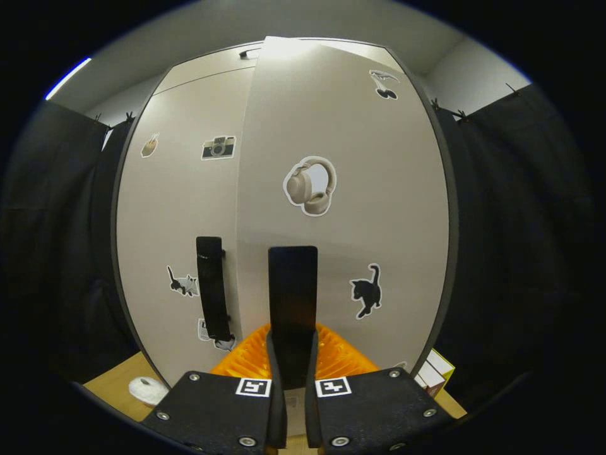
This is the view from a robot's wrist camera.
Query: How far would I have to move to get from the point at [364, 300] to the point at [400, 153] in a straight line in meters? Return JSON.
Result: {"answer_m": 0.181}
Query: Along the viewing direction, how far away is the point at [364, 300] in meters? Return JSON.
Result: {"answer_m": 0.179}
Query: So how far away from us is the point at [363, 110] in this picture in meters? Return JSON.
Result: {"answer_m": 0.191}
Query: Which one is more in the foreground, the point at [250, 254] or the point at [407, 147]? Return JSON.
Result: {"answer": "point at [250, 254]"}
